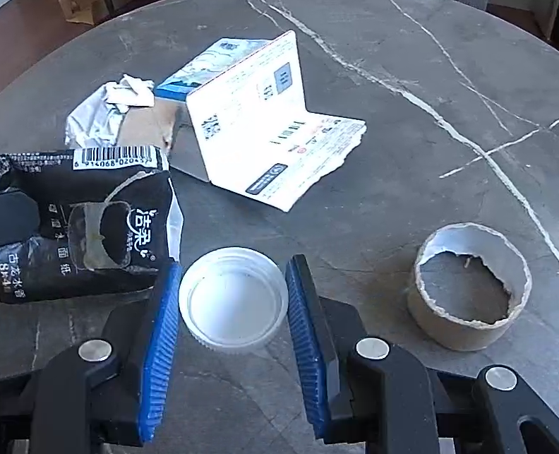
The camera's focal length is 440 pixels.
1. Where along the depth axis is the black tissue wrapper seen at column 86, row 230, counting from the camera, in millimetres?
About 151 millimetres
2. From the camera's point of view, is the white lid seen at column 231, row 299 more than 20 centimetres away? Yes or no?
No
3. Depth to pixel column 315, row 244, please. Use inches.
About 7.5 inches
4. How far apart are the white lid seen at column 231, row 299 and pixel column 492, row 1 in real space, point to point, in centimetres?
About 176.2 centimetres
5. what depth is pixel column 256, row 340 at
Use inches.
About 4.8 inches
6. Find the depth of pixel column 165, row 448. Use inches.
About 5.5 inches
